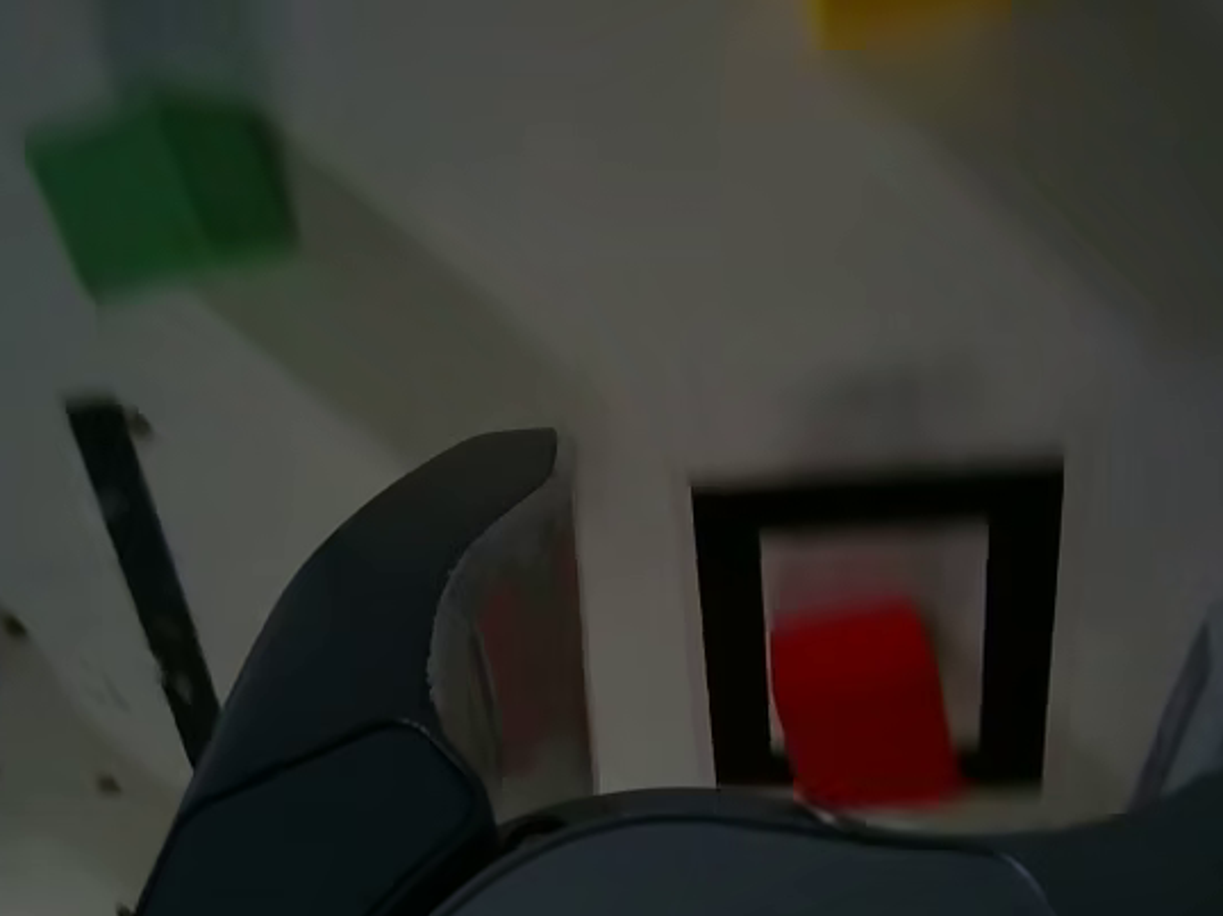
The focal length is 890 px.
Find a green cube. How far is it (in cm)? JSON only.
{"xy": [162, 187], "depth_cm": 20.5}
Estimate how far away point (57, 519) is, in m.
0.295
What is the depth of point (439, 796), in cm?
6.7
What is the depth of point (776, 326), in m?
0.232
